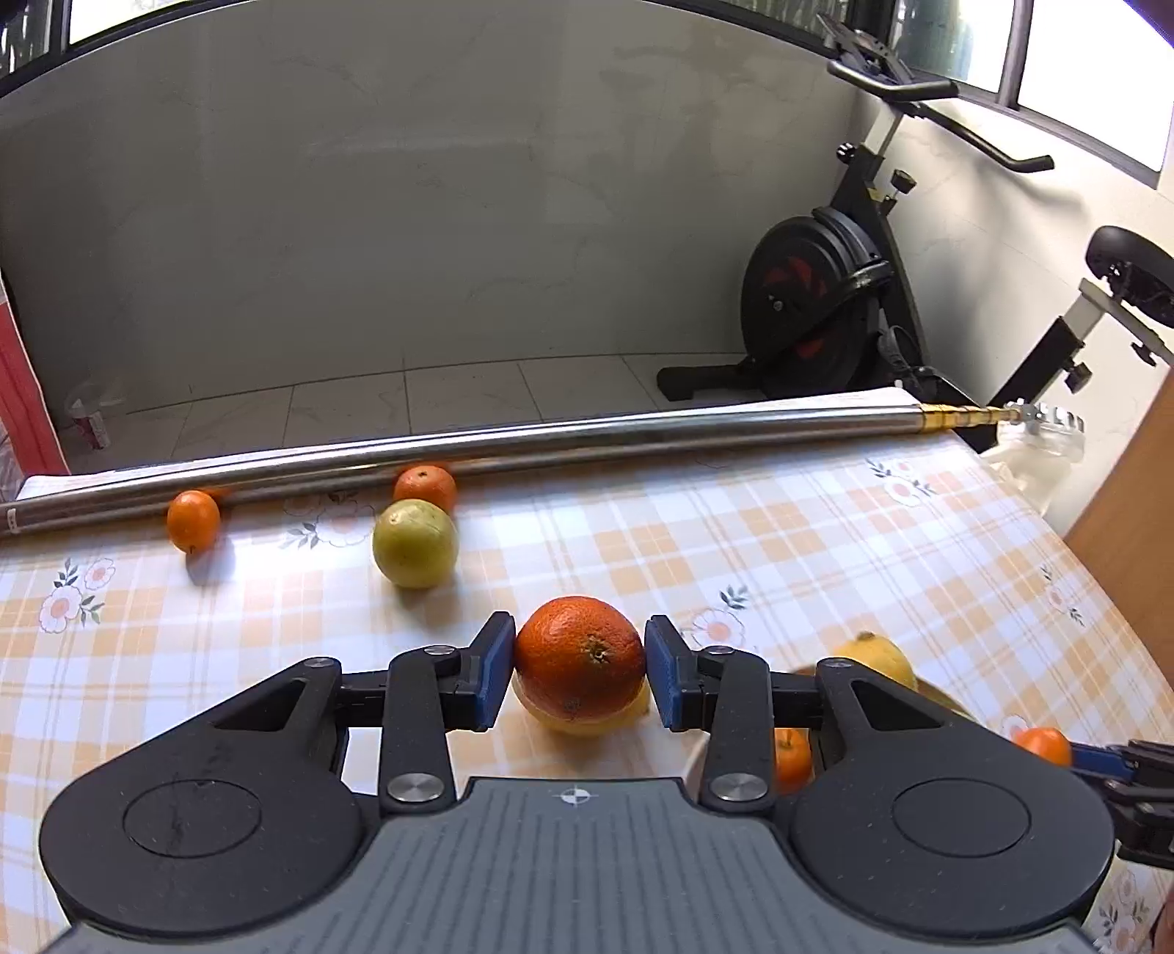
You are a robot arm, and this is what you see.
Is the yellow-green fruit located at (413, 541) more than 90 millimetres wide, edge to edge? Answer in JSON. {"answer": false}
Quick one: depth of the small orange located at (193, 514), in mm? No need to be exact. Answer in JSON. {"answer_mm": 268}
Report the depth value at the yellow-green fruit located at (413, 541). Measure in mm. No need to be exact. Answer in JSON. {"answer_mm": 270}
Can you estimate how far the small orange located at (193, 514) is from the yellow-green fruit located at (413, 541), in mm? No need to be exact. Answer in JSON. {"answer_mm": 145}
